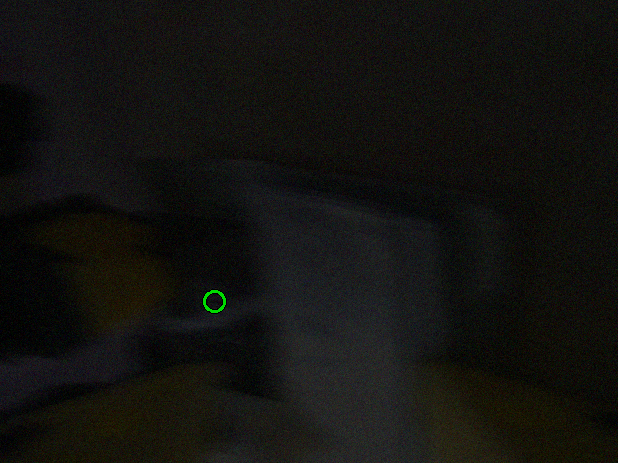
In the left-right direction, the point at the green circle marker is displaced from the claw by 4 cm to the left.
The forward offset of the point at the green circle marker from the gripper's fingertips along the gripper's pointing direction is 6 cm.
